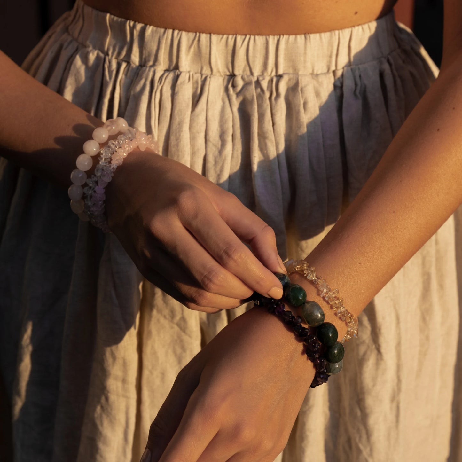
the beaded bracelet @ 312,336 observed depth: 17 inches
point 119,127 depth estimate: 19 inches
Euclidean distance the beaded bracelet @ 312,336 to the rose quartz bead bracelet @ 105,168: 6 inches
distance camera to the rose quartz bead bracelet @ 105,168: 18 inches
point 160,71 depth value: 21 inches
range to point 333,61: 21 inches
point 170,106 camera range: 20 inches
